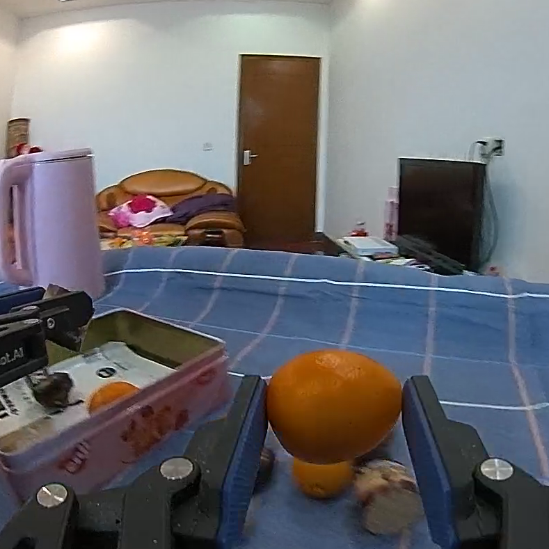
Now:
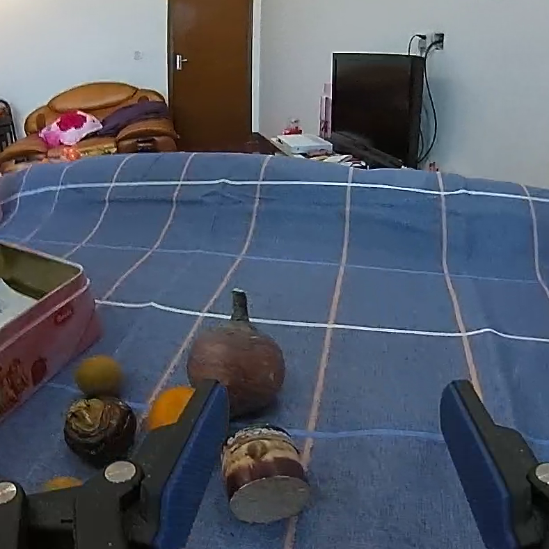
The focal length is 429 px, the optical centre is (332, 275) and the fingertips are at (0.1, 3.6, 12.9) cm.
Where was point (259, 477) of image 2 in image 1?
[389, 494]
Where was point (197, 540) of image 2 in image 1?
[332, 545]
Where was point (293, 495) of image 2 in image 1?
[412, 510]
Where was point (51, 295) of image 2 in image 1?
[198, 360]
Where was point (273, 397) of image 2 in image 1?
[387, 446]
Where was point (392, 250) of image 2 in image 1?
[469, 343]
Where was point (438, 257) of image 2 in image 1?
[506, 349]
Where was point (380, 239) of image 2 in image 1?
[459, 334]
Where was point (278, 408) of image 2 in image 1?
[388, 457]
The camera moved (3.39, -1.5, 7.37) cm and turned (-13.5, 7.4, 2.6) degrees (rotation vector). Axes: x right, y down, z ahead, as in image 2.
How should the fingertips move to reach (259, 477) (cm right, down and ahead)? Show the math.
In image 1: (389, 494)
Lens distortion: too large to triangulate
Depth by eye: about 14.5 cm
Right of the camera: about -2.7 cm
Down from the camera: about 7.5 cm
From the fingertips = (right, down, depth) - fingertips = (-2.7, 7.5, 14.5) - (0.1, 3.6, 12.9) = (-2.8, 3.9, 1.6) cm
Is that point where the fingertips would close? no
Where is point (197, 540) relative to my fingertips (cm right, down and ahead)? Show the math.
In image 1: (332, 545)
Lens distortion: noticeable, but triangulation still works here
Without the rotation = (332, 545) rotated by (13.5, -7.4, -2.6) degrees = (288, 422)
Disparity in y = 422 - 540 = -118 px
Pixels from centre = 422 - 275 = 147 px
Depth = (focal length * move down - pixels from centre * move ahead) / disparity = (429 * (-1.5) - 147 * 7.37) / (-118) = (-643.5 - 1083.39) / (-118) = -1726.89 / (-118) = 14.6 cm
Right of the camera: about -5.6 cm
Down from the camera: about 11.0 cm
From the fingertips = (right, down, depth) - fingertips = (-5.6, 11.0, 14.6) - (0.1, 3.6, 12.9) = (-5.7, 7.4, 1.7) cm
Is that point where the fingertips would close? no
